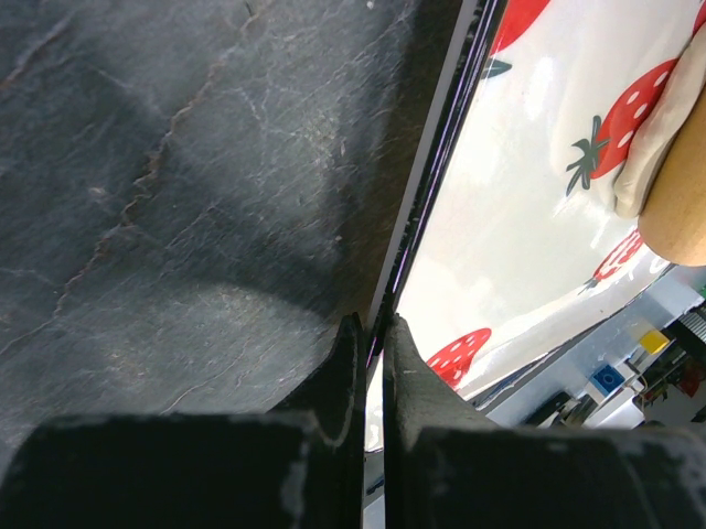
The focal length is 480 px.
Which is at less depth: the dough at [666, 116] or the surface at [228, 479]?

The surface at [228, 479] is nearer.

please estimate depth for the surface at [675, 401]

It's 3.80 m away.

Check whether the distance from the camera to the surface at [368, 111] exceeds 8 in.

no

